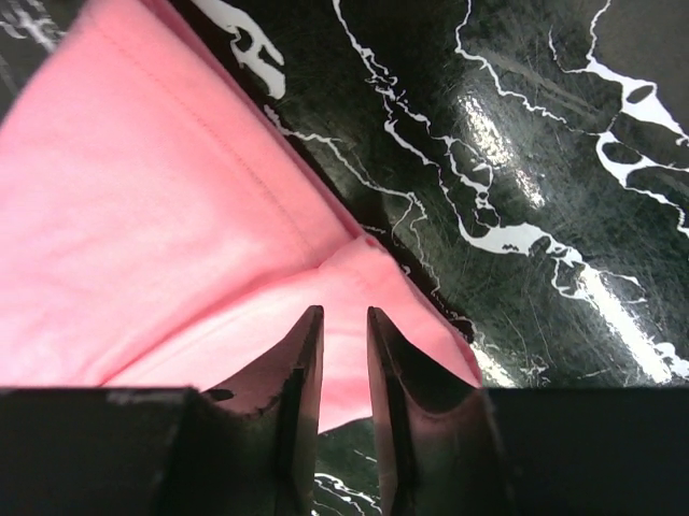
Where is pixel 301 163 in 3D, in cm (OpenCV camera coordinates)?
(-1.8, -3.7, 16.0)

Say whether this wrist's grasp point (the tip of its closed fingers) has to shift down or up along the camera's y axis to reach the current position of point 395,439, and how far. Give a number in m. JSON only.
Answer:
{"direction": "down", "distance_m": 0.017}

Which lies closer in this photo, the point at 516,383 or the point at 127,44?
the point at 127,44

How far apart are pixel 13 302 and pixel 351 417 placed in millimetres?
194

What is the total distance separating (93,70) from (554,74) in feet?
0.513

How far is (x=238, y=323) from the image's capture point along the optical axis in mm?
215

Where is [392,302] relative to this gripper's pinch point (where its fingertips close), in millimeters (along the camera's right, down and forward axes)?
(21, -1, 40)

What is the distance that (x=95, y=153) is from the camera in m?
0.167

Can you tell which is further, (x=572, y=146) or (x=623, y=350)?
(x=623, y=350)

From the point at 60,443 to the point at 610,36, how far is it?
0.162 metres

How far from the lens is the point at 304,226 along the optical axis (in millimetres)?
173

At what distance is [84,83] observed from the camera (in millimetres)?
149

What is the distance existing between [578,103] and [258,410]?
0.139m

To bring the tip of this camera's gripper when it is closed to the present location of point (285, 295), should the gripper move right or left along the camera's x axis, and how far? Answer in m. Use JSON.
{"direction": "left", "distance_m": 0.027}

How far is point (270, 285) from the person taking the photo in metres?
0.196

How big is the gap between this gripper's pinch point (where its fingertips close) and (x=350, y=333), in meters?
0.060

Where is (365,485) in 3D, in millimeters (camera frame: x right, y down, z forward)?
(12, 159, 299)

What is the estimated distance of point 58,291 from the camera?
21.5 centimetres

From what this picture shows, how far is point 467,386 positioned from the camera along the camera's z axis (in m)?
0.082

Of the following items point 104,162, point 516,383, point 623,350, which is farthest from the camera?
point 516,383

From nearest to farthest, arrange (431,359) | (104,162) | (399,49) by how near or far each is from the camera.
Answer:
1. (431,359)
2. (399,49)
3. (104,162)

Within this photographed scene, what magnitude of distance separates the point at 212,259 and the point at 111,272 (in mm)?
55

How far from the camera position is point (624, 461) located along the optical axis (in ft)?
0.101

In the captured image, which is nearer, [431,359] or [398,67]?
[431,359]

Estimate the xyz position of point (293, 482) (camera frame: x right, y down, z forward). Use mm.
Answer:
(-12, 47, 89)

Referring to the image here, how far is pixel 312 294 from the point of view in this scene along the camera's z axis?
7.57 inches

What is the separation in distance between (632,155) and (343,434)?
215 millimetres
